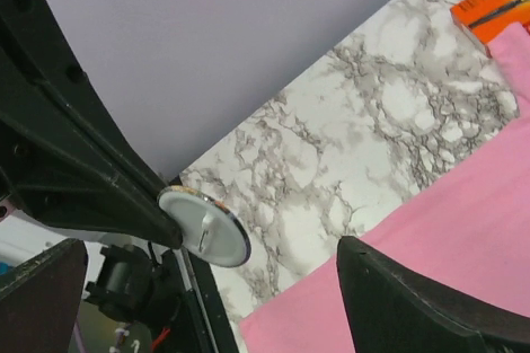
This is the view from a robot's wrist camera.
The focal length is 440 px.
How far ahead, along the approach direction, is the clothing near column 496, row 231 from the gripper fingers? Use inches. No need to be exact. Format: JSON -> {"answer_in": 6}
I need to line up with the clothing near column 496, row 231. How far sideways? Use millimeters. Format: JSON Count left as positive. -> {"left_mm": -275}
